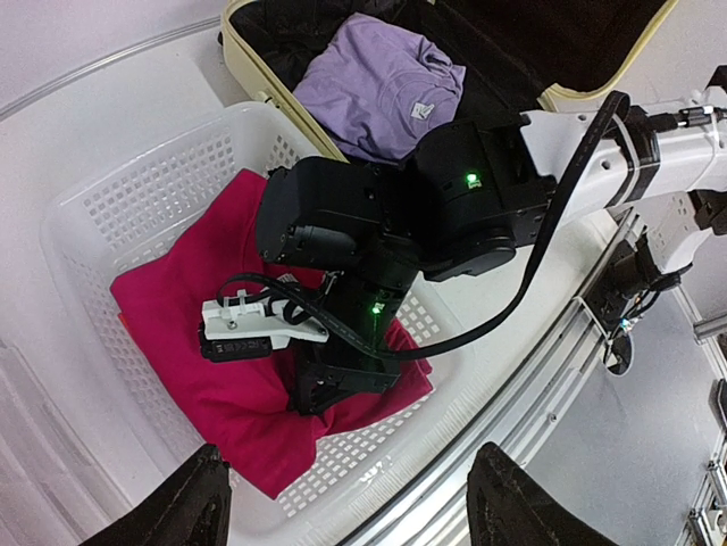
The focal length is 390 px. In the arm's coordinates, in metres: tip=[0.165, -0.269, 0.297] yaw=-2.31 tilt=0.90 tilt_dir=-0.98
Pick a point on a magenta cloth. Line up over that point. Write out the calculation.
Magenta cloth: pixel (233, 400)
Going straight down, the gripper lands at: (270, 441)
Gap right in the image: about -0.032 m
Gap up in the image: about 0.033 m
Image right, in the arm's axes = (cos(yaw), sin(yaw)) = (cos(-2.31), sin(-2.31)) = (-0.674, -0.739)
Image up, in the arm's axes = (-sin(yaw), cos(yaw)) = (0.739, -0.674)
Move = gap right * image right + gap up * image up = -0.032 * (-0.674, -0.739) + 0.033 * (0.739, -0.674) = (0.046, 0.001) m
Goal = tip + move = (0.165, -0.269) + (0.046, 0.001) = (0.211, -0.268) m
Distance to move = sqrt(0.046^2 + 0.001^2) = 0.046 m
Already lined up (within 0.02 m)? 0.046 >= 0.02, so no
